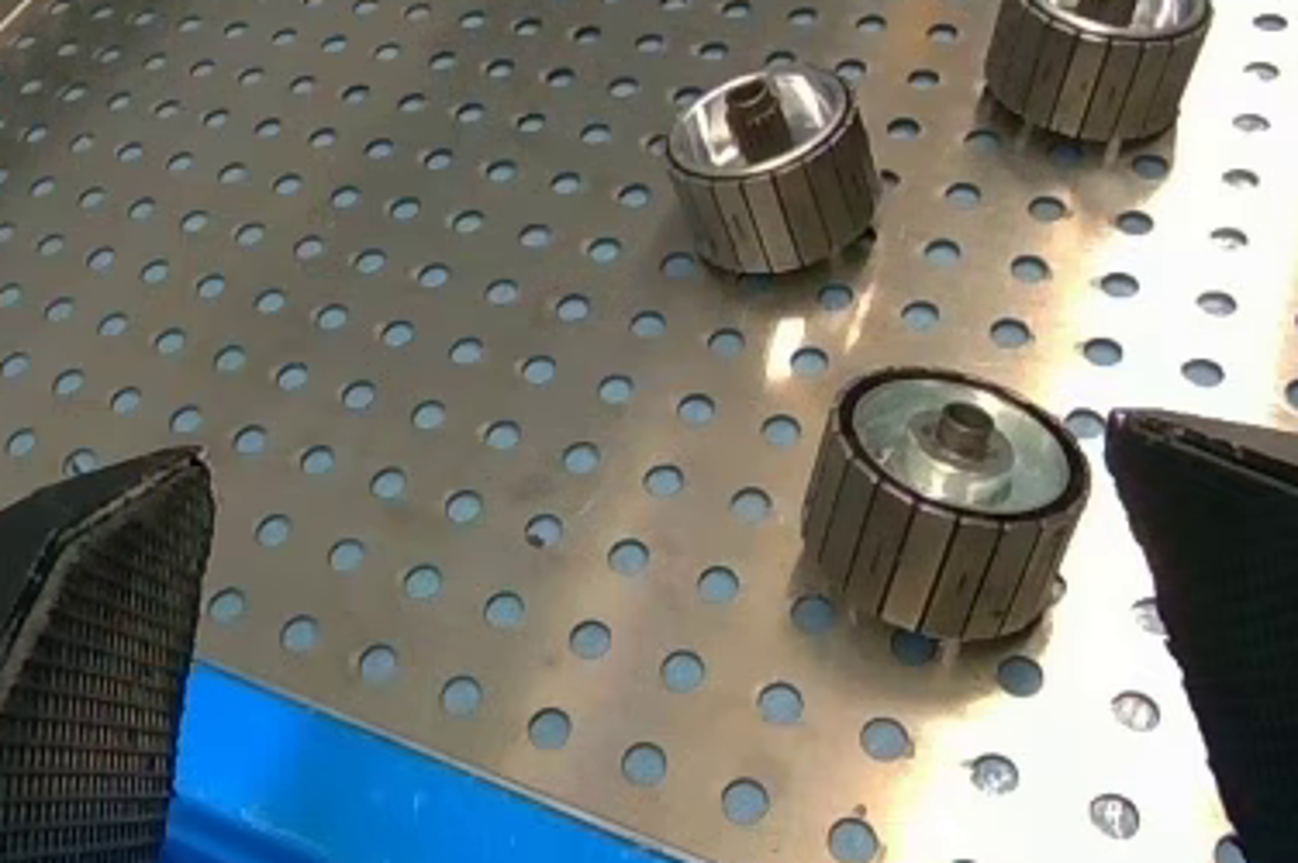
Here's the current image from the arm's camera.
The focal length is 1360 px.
How far from the camera would you say the metal roller seen at (947, 495) is in cm? A rough figure will do. Spell it out. nineteen centimetres
width of the metal roller seen at (947, 495) in cm? A rough figure will do. Spell it out. four centimetres
